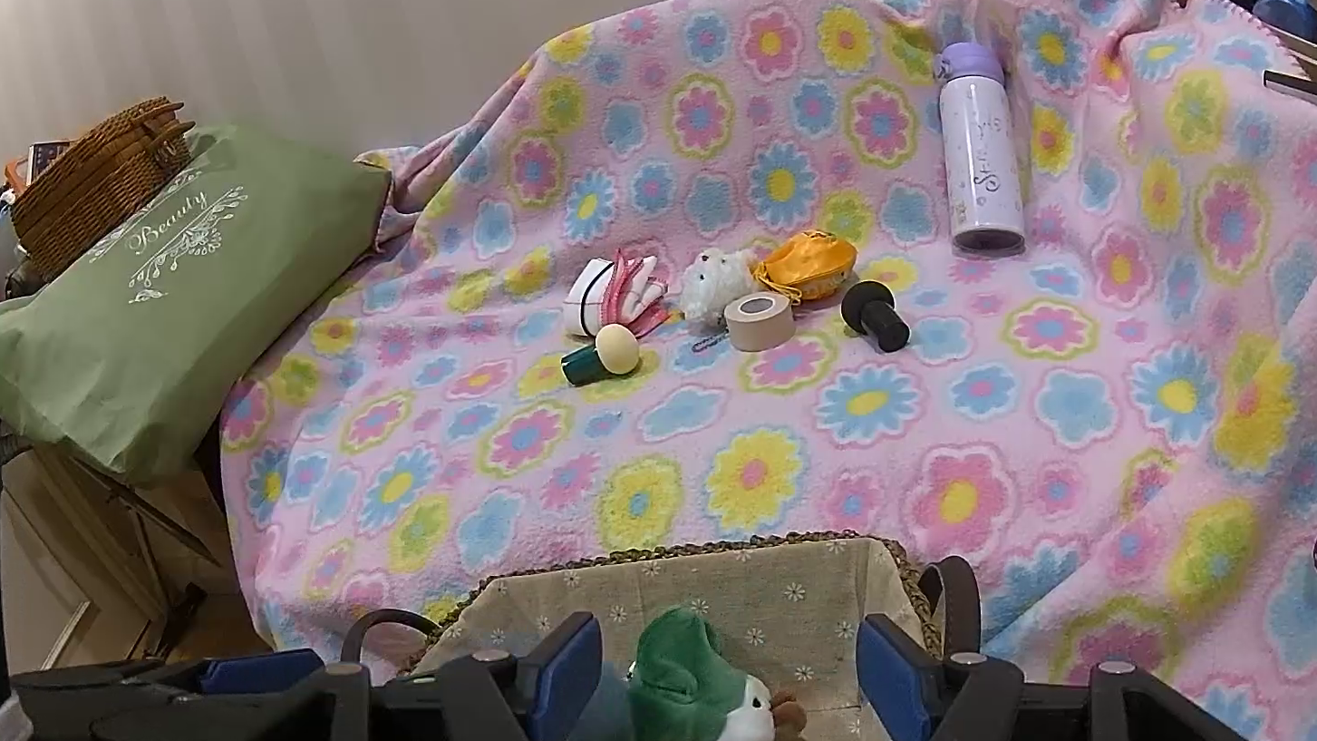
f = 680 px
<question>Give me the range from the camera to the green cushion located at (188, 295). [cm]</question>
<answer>Around 46.4 cm.</answer>
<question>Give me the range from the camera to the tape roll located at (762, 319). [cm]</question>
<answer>Around 47.2 cm.</answer>
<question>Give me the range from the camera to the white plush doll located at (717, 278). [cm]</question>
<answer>Around 50.4 cm.</answer>
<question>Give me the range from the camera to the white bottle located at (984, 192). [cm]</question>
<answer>Around 48.8 cm.</answer>
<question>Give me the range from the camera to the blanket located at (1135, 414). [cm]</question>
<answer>Around 32.7 cm.</answer>
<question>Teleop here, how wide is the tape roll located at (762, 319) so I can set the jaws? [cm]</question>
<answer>It's about 4.7 cm across.</answer>
